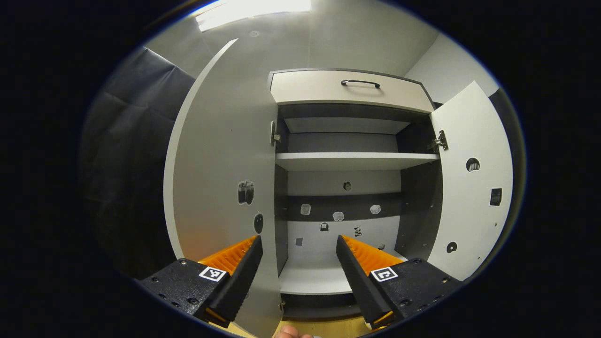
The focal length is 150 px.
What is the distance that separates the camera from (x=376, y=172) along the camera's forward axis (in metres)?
0.61

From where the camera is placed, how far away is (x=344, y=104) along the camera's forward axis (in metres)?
0.34

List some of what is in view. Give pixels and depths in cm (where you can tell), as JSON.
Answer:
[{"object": "dark handle", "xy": [360, 81], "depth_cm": 31.9}, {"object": "open cabinet", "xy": [350, 162]}, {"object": "bottom shelf", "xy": [314, 279], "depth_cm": 40.0}]

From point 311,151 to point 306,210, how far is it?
0.30 meters

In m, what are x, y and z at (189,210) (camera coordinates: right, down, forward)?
(-0.085, 0.035, 0.090)

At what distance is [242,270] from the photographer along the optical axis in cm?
7.8

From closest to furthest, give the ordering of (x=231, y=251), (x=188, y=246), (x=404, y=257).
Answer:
(x=188, y=246)
(x=231, y=251)
(x=404, y=257)

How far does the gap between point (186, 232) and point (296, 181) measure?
1.957 feet

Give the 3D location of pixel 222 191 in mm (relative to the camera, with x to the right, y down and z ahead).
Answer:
(-81, 25, 142)

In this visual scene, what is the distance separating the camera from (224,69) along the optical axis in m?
0.12

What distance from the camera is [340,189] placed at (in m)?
0.64

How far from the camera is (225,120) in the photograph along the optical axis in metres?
0.14

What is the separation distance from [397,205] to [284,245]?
1.765ft

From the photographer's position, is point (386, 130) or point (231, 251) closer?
point (231, 251)

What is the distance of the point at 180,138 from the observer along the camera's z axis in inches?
3.26

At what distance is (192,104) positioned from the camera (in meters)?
0.09

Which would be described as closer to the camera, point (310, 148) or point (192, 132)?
point (192, 132)

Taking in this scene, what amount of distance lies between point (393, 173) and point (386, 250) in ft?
1.41
